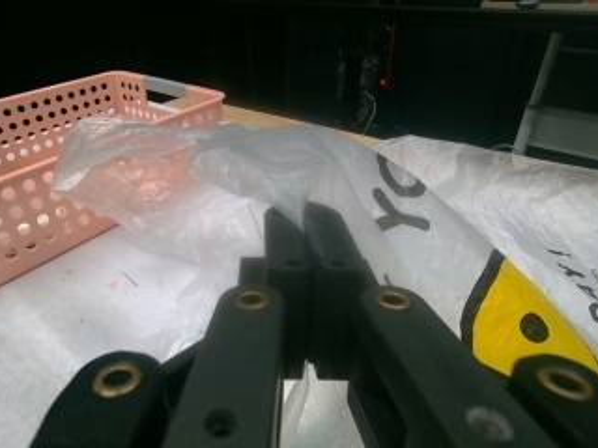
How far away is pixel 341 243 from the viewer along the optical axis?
91 millimetres

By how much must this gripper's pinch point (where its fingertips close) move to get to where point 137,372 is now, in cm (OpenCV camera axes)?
(-2.3, 1.3, -5.6)

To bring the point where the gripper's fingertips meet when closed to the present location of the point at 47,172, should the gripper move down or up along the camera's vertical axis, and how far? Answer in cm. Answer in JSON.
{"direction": "up", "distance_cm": 4.6}

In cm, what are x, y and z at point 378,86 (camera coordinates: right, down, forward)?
(36.3, -63.6, 191.3)

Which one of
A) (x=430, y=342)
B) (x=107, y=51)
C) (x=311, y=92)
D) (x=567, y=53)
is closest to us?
(x=430, y=342)

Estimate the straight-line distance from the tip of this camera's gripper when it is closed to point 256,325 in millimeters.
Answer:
48

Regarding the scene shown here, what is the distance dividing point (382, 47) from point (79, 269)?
1838 mm

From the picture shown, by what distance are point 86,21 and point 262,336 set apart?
1289mm

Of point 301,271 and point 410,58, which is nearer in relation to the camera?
point 301,271

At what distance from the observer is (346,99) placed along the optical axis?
1.85m

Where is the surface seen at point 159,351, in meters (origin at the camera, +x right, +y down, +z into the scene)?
(-0.086, 0.079, 0.242)

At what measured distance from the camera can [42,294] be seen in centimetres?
28.4

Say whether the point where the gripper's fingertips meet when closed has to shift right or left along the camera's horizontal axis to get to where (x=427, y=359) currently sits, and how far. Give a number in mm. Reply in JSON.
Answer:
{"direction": "right", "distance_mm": 19}

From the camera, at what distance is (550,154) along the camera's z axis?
1.50 metres

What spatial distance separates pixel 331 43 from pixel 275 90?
1.057 ft

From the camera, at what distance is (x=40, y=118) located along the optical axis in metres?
0.46

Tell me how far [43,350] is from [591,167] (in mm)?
1684

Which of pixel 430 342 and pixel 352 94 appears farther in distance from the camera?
pixel 352 94

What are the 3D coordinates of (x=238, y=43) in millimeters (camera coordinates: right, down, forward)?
(-221, -651, 1449)

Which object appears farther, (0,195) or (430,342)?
(0,195)

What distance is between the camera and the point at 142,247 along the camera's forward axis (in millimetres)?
331

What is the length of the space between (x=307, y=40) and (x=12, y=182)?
1.44m

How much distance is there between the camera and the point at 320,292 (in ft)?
0.27

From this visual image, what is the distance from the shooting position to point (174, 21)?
1.34m

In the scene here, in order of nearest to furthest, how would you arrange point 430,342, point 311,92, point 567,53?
point 430,342 < point 567,53 < point 311,92

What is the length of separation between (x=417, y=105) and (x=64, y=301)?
178.4 centimetres

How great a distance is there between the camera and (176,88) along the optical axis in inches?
17.47
